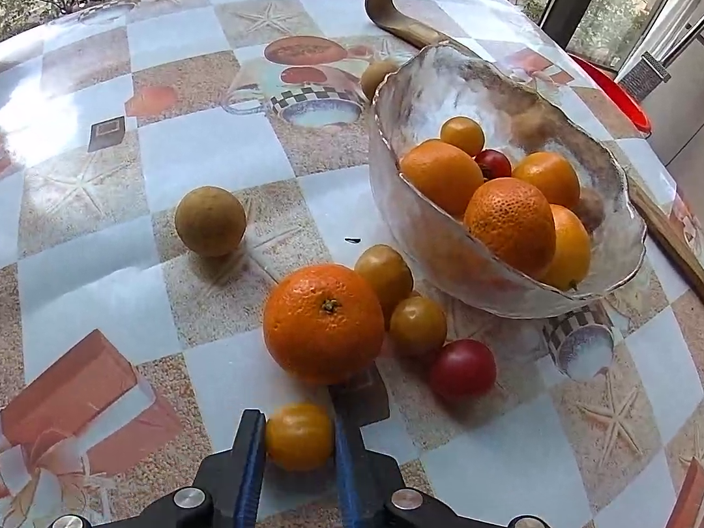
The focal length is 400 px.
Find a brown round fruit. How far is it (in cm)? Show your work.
Pixel: (209, 221)
Endpoints: (175, 221), (246, 221)
Size in the image = 246 - 175 = 71 px
True size ≈ 2.6 cm
Depth = focal length * true size / size in the image = 400 * 2.6 / 71 = 14.6 cm
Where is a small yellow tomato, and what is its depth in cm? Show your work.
Pixel: (299, 437)
Endpoints: (300, 402), (300, 471)
Size in the image = 471 - 402 = 69 px
True size ≈ 2.1 cm
Depth = focal length * true size / size in the image = 400 * 2.1 / 69 = 12.2 cm
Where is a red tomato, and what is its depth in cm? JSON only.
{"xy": [463, 369], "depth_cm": 12.6}
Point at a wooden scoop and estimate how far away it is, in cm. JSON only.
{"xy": [399, 20], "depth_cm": 23.8}
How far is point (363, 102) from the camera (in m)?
0.200
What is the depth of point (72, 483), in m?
0.118
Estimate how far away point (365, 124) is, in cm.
19.2
